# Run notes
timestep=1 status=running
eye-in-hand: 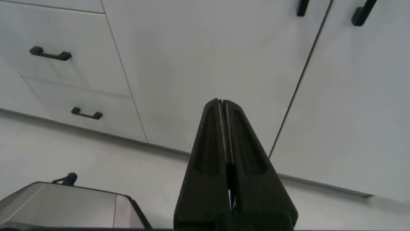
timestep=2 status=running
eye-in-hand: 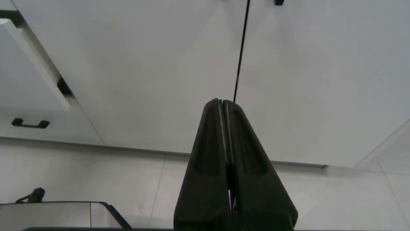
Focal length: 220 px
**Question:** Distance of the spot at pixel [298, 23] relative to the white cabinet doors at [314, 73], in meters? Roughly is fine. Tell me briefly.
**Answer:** It comes to 0.12 m.

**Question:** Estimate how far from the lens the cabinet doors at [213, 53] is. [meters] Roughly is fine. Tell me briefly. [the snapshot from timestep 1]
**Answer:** About 0.43 m from the camera.

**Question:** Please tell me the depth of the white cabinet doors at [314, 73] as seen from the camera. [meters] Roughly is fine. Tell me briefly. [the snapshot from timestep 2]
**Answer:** 0.42 m.

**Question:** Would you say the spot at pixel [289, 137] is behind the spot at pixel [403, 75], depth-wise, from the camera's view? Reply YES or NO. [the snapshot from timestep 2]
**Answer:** YES.

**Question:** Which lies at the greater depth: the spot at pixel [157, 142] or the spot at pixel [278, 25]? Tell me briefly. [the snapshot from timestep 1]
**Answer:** Farther: the spot at pixel [157, 142]

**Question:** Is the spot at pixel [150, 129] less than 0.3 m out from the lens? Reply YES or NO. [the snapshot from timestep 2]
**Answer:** NO.

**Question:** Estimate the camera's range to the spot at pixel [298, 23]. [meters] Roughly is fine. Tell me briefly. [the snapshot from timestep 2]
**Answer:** 0.35 m or so.

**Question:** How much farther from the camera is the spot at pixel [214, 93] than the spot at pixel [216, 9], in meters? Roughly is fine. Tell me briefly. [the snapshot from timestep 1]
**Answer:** Estimated 0.14 m.

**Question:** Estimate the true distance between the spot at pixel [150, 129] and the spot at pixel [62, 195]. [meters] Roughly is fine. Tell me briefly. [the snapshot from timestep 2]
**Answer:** It comes to 0.38 m.

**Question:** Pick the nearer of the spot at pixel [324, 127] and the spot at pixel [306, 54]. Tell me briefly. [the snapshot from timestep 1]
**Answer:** The spot at pixel [306, 54], it seems.

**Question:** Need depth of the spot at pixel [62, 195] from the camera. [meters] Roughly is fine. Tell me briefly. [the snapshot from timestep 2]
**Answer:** 0.70 m, roughly.

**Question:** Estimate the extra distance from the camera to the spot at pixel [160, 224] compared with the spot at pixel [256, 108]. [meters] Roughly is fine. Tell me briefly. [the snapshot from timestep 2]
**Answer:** Roughly 0.14 m farther from the camera.

